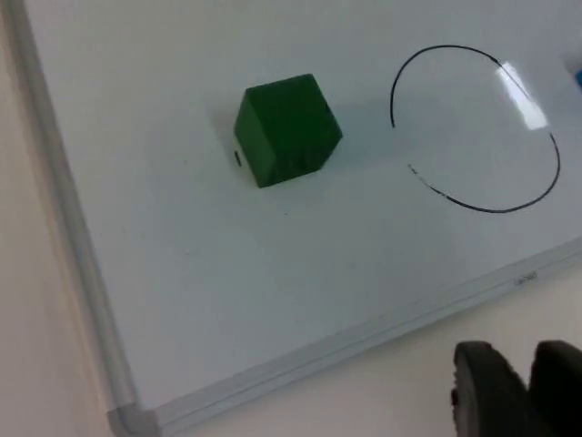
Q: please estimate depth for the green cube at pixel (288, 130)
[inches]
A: 13.7 inches
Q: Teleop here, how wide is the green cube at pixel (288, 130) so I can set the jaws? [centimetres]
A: 6.8 centimetres
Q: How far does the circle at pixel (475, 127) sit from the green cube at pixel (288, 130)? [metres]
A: 0.186 metres
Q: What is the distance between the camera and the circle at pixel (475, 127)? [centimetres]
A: 45.5 centimetres
